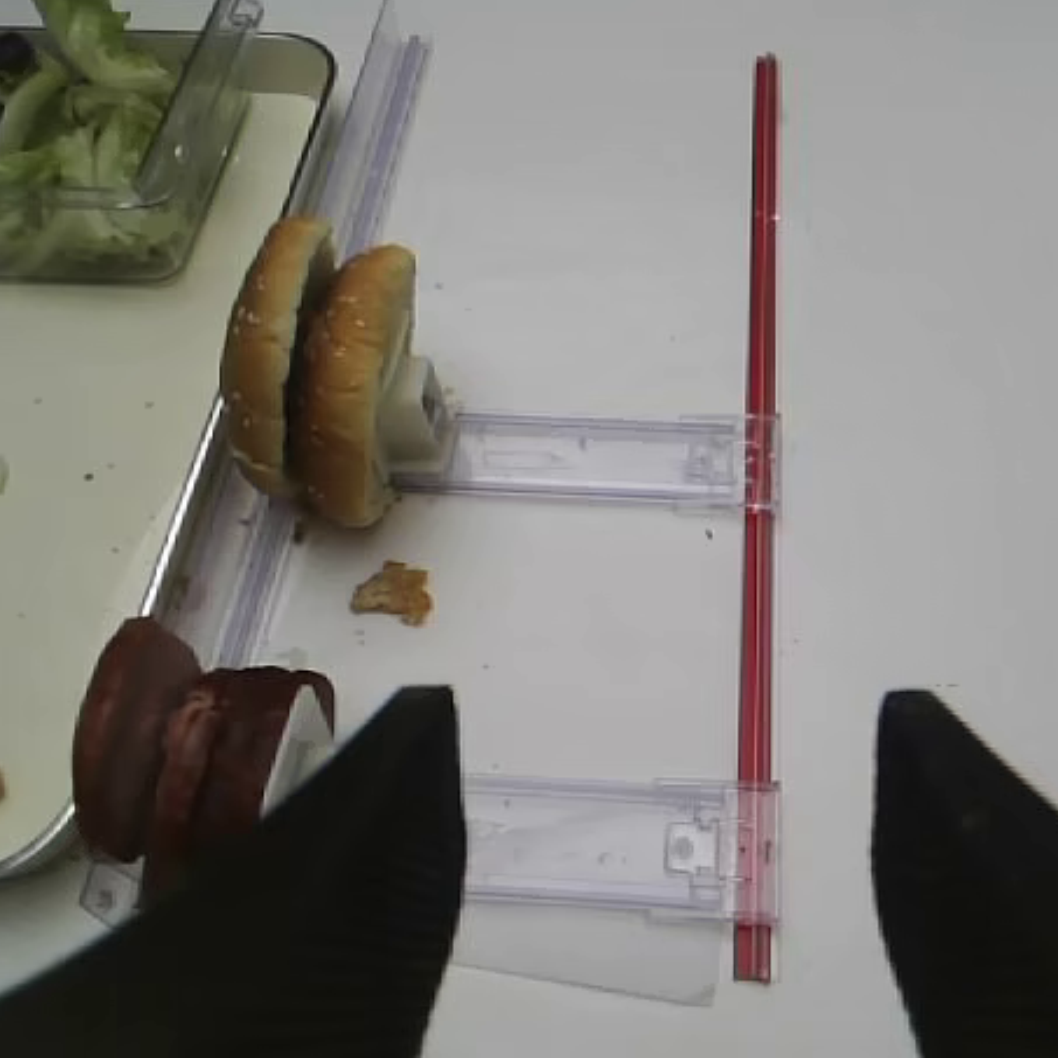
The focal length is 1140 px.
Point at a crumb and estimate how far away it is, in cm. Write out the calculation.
Pixel: (391, 592)
Endpoints: (362, 584), (432, 600)
Span in pixels = sqrt((432 - 362)^2 + (600 - 584)^2) = 72 px
Actual span: about 2.4 cm
Distance = focal length * actual span / span in pixels = 1140 * 2.4 / 72 = 38.0 cm
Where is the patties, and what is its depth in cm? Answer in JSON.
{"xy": [176, 741], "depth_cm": 28.3}
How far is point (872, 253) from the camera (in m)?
0.460
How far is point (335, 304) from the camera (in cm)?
33.9
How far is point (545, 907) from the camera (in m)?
0.317
